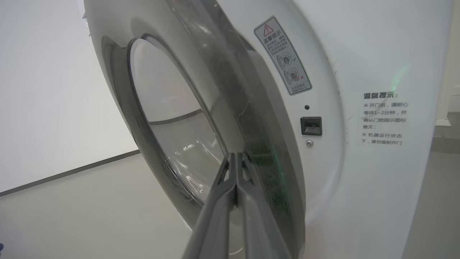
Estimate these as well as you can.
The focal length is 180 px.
Input: width of the latch socket?
A. 9.5 cm
B. 2.0 cm
C. 0.9 cm
D. 4.4 cm
Output: B
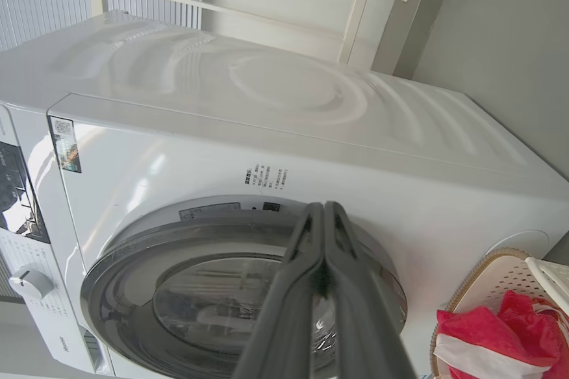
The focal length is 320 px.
Input: width of the dial?
A. 3.5 cm
B. 5.5 cm
Output: B
